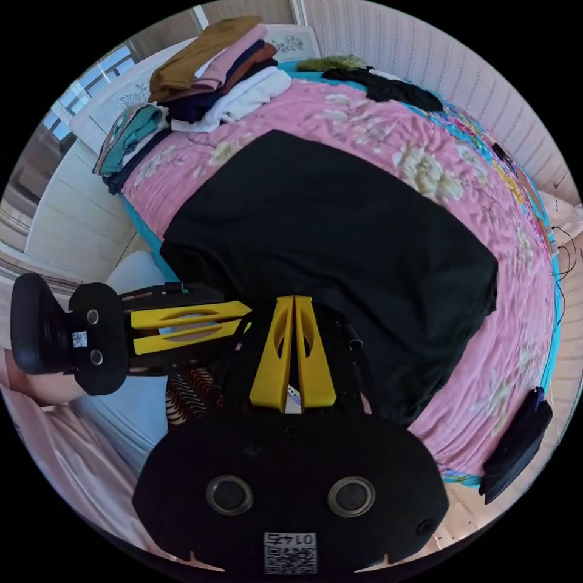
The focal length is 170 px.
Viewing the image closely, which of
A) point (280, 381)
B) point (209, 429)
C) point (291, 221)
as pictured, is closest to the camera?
point (209, 429)

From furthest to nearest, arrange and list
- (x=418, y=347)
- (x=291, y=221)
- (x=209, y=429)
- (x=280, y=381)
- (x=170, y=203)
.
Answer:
(x=170, y=203) > (x=291, y=221) > (x=418, y=347) > (x=280, y=381) > (x=209, y=429)

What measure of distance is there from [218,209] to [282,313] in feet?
0.688

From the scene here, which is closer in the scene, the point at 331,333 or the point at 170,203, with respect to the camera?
the point at 331,333

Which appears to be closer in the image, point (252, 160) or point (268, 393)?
point (268, 393)

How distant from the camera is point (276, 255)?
0.204 m

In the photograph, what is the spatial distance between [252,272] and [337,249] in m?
0.108

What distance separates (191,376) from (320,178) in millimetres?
527

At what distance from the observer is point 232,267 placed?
0.209m

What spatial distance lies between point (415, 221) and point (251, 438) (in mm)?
273

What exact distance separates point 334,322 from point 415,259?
0.544 ft

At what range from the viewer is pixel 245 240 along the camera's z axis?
0.210m

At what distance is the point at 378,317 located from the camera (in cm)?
17.5

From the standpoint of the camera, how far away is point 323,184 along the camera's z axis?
0.212 metres

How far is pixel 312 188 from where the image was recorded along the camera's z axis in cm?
21.2

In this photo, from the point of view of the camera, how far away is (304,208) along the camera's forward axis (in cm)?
20.9

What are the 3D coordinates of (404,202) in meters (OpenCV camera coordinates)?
(0.162, -0.136, 0.191)

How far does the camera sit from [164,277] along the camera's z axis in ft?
0.995

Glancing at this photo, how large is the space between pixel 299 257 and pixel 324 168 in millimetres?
156

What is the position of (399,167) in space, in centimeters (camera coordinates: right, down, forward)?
(21.0, -25.3, 23.5)

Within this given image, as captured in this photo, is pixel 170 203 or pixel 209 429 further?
pixel 170 203

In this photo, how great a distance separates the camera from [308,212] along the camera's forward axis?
20.8 cm

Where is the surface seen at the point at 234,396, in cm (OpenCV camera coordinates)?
(-2.2, 3.9, 5.8)
